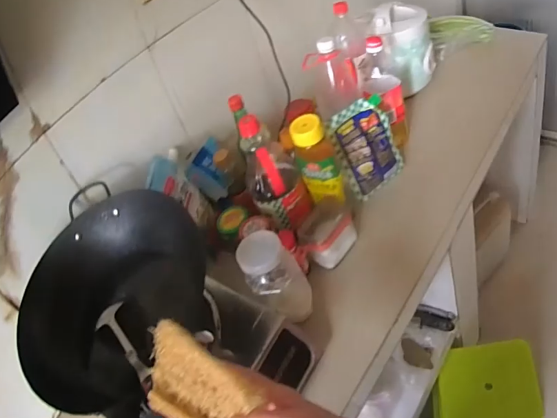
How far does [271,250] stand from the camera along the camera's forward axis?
606 mm

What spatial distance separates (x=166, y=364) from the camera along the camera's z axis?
357 millimetres

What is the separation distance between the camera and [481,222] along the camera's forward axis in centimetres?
127.3

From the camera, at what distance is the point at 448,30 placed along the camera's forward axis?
3.513 feet

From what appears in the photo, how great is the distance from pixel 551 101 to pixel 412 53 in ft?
3.83

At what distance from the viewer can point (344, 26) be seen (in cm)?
81.3

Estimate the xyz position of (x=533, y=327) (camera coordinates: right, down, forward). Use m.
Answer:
(0.839, 0.440, 1.234)

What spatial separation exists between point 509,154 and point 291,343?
41.82 inches

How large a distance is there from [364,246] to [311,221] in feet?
0.35

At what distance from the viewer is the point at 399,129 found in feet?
2.80

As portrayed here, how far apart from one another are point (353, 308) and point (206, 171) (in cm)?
41.5

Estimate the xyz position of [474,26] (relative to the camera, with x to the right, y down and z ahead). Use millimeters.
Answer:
(547, -539, 1061)

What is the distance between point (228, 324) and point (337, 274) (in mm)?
218

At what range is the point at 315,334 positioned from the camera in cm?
64.8

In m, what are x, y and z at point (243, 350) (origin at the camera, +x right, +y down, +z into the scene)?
(-0.063, 0.201, 0.599)

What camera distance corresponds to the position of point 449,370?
3.143 feet

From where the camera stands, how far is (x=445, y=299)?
37.66 inches
